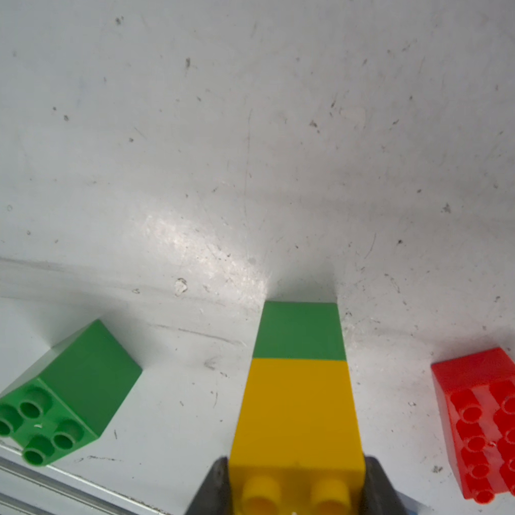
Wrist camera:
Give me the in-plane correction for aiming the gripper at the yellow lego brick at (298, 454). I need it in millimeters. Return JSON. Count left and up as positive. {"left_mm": 0, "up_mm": 10}
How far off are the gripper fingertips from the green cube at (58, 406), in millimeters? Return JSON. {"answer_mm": 93}
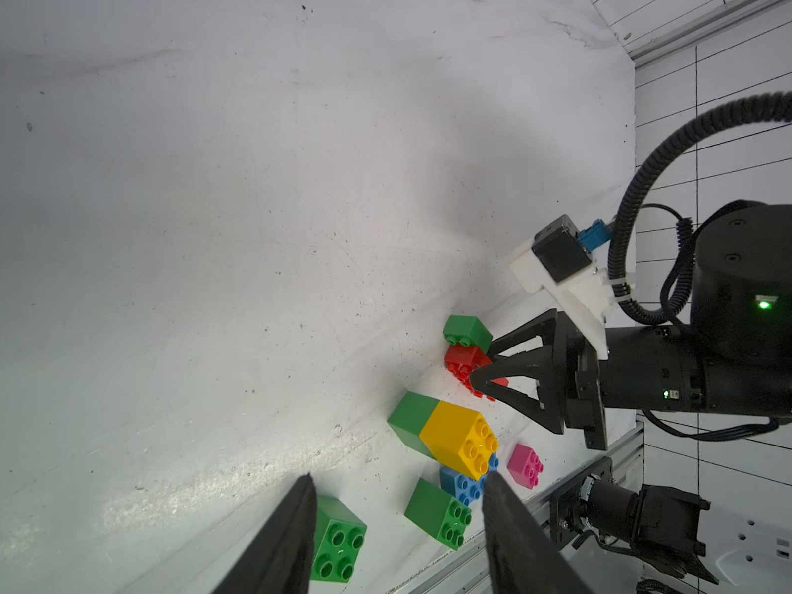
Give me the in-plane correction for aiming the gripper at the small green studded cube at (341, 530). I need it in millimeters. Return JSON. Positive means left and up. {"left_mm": 27, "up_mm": -120}
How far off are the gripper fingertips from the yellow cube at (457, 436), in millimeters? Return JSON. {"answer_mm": 145}
